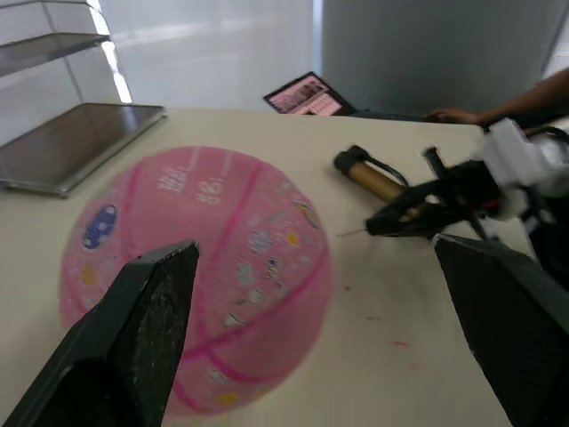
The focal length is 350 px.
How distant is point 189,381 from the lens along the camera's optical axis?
0.171 meters

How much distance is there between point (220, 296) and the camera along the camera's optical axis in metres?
0.170

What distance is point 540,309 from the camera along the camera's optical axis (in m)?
0.061

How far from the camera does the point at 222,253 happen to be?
17.3 cm

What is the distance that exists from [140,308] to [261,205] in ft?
0.411

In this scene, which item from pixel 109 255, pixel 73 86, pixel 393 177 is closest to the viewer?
pixel 109 255

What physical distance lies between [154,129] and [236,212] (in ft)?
1.876

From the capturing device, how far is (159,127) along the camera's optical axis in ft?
2.237

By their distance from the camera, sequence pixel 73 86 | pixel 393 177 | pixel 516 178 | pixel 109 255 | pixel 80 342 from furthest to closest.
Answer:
pixel 73 86 → pixel 393 177 → pixel 516 178 → pixel 109 255 → pixel 80 342

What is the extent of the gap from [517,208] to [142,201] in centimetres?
27.6

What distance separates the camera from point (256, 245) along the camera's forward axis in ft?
0.576

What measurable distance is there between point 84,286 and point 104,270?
12mm

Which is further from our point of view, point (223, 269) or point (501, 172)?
point (501, 172)

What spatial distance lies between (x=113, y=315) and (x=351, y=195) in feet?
1.361

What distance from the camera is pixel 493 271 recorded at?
0.074 metres

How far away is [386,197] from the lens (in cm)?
42.2

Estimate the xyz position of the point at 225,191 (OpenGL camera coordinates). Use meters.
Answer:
(-0.031, 0.012, -0.188)

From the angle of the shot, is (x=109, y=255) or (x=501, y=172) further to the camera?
(x=501, y=172)

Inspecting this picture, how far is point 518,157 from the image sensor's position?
0.787 ft

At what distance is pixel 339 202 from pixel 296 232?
269mm

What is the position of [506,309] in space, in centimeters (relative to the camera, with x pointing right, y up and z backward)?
(4.5, -1.9, -7.0)

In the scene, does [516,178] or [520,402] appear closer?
[520,402]

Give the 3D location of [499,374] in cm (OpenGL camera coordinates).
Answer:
(4.6, -3.4, -7.3)
